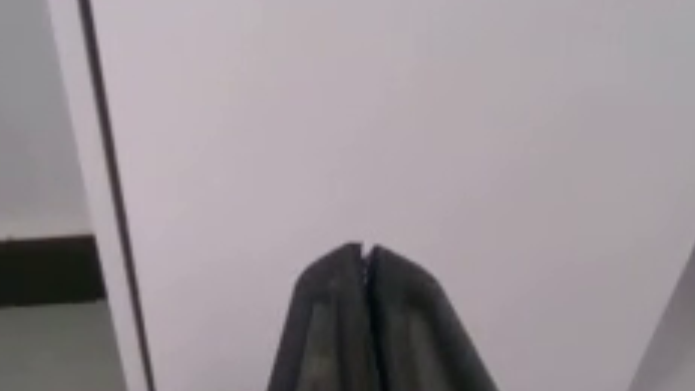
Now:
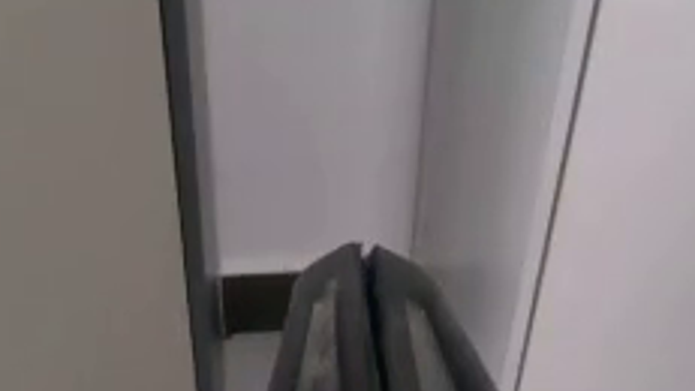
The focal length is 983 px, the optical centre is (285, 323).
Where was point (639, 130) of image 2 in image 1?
[210, 161]
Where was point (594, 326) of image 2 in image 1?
[232, 372]
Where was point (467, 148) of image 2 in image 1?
hidden
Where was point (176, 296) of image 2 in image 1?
out of view
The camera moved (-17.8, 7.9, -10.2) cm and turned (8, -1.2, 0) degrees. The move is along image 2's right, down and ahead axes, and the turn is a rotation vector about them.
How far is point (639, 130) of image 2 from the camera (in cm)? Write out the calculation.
Match in image 1: (210, 161)
Lens distortion: small
Corrected for the turn = (210, 161) rotated by (-8, 1.2, 0) degrees = (232, 300)
Disparity in x = 232 − 639 = -407 px
Pixels from centre = 232 − 285 = -53 px
Depth = (focal length × move right − pixels from centre × move ahead) / disparity = (983 × (-17.8) − (-53) × (-10.2)) / (-407) = (-17497.4 − 540.6) / (-407) = -18038 / (-407) = 44.3 cm
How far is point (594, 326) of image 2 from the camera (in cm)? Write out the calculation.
Match in image 1: (232, 372)
Lens distortion: small
Corrected for the turn = (232, 372) rotated by (-8, 1.2, 0) degrees = (252, 511)
Disparity in x = 252 − 594 = -342 px
Pixels from centre = 252 − 285 = -33 px
Depth = (focal length × move right − pixels from centre × move ahead) / disparity = (983 × (-17.8) − (-33) × (-10.2)) / (-342) = (-17497.4 − 336.6) / (-342) = -17834 / (-342) = 52.1 cm
